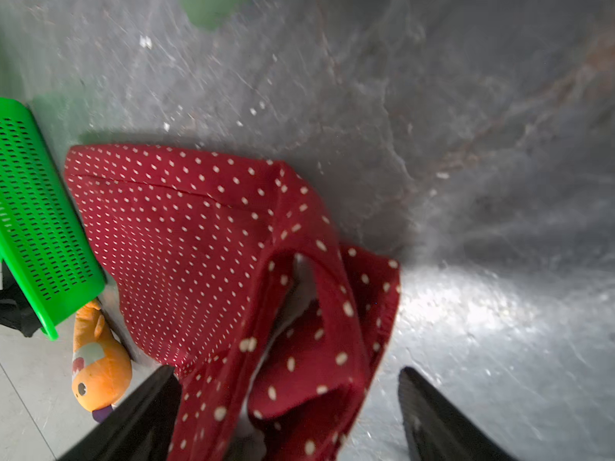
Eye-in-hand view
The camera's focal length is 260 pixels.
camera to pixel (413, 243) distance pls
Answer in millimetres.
I'd estimate 124 millimetres.

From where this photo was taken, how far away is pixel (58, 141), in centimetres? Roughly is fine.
Close to 34 centimetres.

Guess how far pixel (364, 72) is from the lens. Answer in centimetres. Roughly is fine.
I'd estimate 11 centimetres.

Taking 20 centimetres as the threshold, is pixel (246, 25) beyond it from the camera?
No.

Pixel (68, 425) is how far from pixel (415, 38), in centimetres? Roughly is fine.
My estimate is 92 centimetres.

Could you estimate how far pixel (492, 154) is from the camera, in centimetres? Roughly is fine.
Pixel (492, 154) sits about 10 centimetres away.

